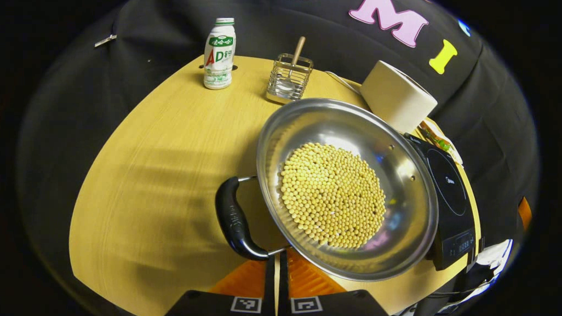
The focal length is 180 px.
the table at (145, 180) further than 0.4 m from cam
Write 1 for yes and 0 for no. 0
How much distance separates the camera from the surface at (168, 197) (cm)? Roughly 18.1 cm.
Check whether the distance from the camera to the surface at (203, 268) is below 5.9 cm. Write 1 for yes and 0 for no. 0
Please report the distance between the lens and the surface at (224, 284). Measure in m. 0.076 m, roughly.
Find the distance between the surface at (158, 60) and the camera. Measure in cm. About 44.9 cm from the camera.
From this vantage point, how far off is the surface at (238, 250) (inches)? 4.2 in.
